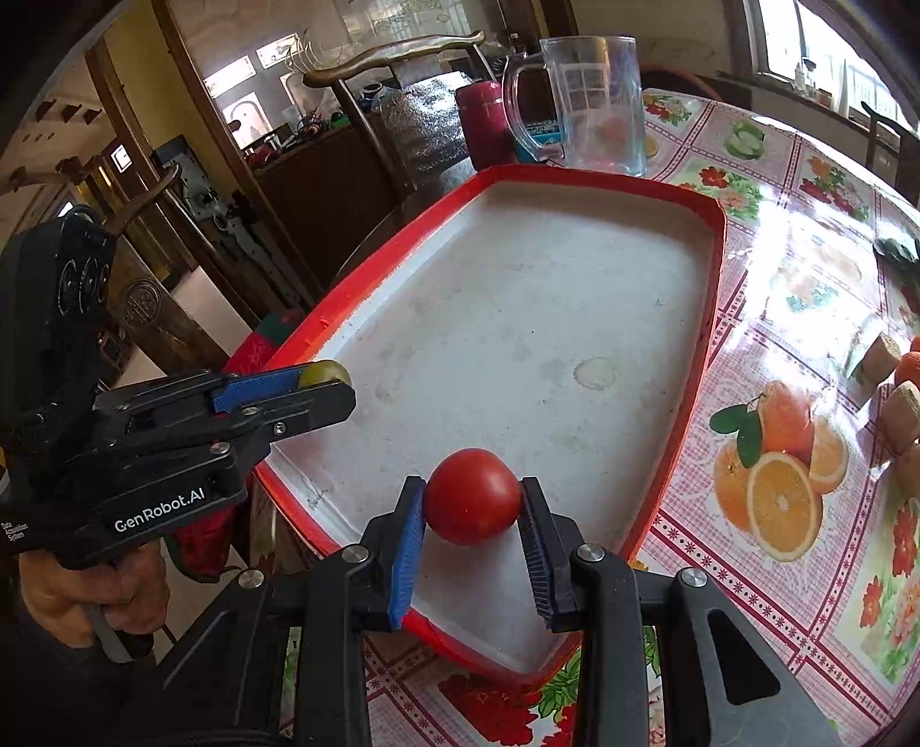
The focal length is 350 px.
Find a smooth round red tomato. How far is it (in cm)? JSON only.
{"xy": [474, 499], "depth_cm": 10.3}
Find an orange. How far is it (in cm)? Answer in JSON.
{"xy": [729, 476], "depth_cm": 11.6}
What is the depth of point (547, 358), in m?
0.173
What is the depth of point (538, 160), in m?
0.269
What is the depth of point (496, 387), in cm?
17.1
